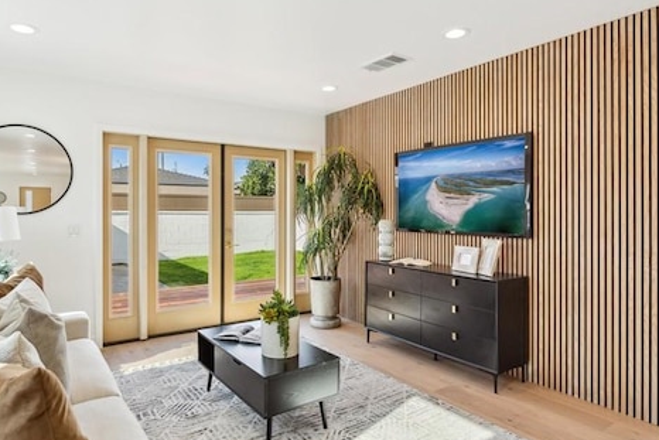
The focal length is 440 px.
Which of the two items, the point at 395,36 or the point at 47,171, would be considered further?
the point at 47,171

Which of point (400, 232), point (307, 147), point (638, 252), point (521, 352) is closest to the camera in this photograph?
point (638, 252)

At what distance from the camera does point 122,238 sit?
4.35 metres

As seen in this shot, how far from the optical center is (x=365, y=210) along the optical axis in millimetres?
4805

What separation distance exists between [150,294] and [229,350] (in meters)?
2.18

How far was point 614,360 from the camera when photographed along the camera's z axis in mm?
2936

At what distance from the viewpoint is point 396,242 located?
462cm

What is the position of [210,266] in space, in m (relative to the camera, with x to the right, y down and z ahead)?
(-1.33, 0.52, 4.87)

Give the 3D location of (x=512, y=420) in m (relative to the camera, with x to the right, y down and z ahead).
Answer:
(1.13, 1.25, 2.78)

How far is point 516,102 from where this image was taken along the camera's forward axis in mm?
3484

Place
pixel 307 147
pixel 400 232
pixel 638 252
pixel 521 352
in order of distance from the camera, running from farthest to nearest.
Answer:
pixel 307 147
pixel 400 232
pixel 521 352
pixel 638 252

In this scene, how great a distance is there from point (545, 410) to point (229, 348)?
6.83ft

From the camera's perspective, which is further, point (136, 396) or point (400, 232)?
point (400, 232)

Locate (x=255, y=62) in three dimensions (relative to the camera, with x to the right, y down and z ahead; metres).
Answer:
(-0.61, -1.29, 3.61)

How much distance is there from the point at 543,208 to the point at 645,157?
0.72 m

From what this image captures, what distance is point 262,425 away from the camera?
8.69 ft

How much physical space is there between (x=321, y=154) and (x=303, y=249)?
1.21m

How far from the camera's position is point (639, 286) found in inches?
111

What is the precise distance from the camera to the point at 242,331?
3.05 m

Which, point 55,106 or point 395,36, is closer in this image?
point 395,36

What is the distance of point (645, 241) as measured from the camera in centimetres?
279

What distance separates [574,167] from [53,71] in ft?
14.1

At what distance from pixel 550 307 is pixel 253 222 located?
3189mm
